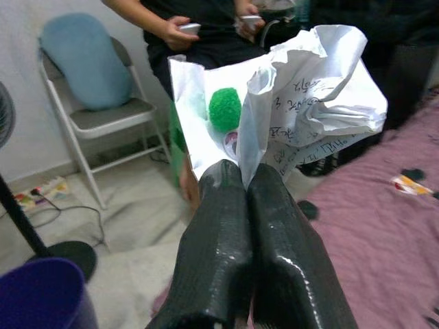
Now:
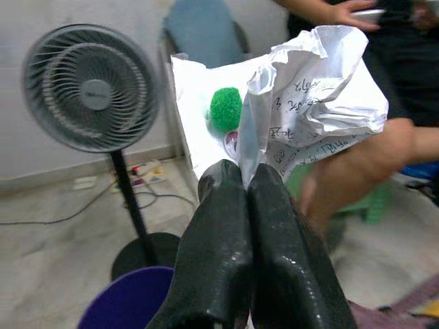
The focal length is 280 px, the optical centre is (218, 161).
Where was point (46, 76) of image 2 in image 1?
out of view
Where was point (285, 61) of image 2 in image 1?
on the gripper
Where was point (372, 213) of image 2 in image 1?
hidden
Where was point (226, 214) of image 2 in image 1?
on the gripper
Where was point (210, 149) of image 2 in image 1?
moved
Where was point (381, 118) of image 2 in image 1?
on the gripper
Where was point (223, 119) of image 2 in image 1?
moved
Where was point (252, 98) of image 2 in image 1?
moved
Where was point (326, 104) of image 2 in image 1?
moved
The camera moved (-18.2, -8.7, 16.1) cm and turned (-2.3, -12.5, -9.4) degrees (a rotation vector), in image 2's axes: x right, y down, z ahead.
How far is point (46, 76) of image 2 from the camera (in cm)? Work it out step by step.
Match in image 1: out of view, so can't triangulate
Depth ≈ 54.0 cm
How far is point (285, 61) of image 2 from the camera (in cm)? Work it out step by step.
Match in image 1: it moves with the camera, so can't triangulate
Depth ≈ 9.6 cm
